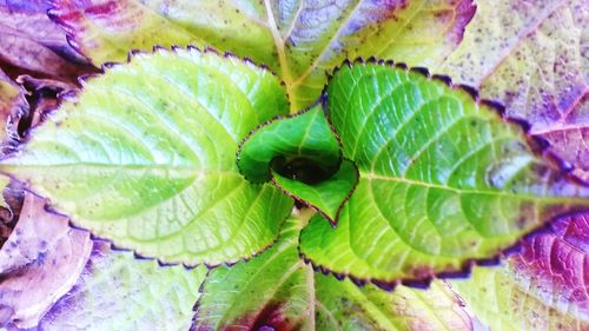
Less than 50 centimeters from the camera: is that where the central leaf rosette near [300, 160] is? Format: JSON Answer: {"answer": true}
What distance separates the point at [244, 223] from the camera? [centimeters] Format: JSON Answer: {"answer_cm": 24.0}
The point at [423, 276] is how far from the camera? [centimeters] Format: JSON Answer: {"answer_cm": 20.4}
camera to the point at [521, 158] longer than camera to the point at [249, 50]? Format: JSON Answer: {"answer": false}
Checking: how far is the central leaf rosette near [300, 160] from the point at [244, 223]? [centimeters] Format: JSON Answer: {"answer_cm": 2.2}
